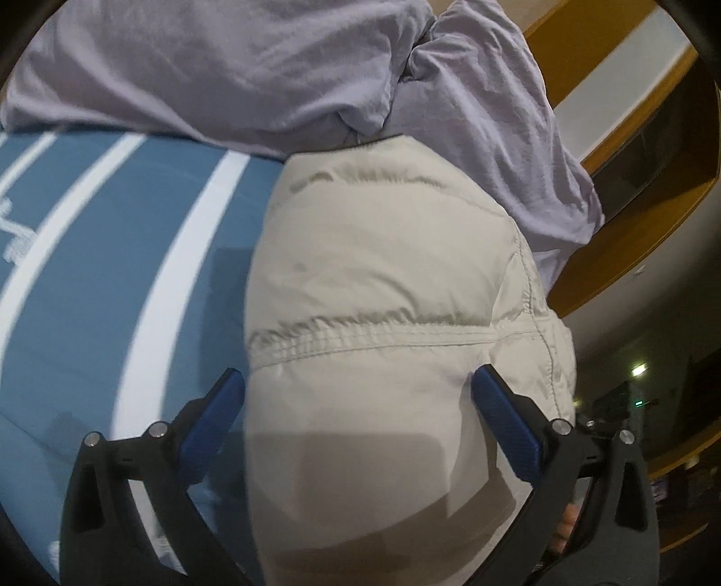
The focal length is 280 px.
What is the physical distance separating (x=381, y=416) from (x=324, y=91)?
0.312 meters

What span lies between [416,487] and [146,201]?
26.9cm

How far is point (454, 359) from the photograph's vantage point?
109 millimetres

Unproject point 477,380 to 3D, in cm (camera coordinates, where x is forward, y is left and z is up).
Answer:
(10.1, -4.8, -3.5)

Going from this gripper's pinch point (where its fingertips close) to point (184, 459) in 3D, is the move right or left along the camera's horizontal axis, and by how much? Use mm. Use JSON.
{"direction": "left", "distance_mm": 49}

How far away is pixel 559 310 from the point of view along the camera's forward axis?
1.264 metres

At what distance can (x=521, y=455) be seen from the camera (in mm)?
65

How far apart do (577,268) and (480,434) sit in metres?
1.629

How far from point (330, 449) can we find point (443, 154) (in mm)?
336

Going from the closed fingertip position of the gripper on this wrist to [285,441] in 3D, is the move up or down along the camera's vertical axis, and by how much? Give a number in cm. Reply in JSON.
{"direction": "down", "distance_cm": 2.0}

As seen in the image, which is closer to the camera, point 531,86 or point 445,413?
point 445,413

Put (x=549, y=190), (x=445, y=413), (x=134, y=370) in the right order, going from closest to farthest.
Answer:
(x=445, y=413), (x=134, y=370), (x=549, y=190)

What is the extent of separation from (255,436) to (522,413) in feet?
0.330

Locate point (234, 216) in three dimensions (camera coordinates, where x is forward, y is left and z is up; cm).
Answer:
(22.2, 11.1, 6.9)

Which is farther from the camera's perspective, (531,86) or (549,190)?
(549,190)

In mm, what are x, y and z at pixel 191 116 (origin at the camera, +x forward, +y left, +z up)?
(214, 183, 193)

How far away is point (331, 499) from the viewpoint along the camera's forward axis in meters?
0.075

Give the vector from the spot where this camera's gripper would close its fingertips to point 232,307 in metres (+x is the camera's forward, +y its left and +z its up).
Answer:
(0.050, 0.089, 0.025)

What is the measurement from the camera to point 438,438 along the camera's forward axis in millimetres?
91

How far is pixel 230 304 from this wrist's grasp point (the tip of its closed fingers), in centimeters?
10.7

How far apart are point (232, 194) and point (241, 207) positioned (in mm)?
20

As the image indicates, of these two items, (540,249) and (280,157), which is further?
(540,249)

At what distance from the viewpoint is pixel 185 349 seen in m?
0.147

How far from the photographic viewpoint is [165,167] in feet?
0.666

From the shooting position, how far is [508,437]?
0.246ft

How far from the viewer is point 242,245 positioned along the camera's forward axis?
21.2cm

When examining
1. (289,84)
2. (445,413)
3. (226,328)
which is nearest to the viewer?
(445,413)
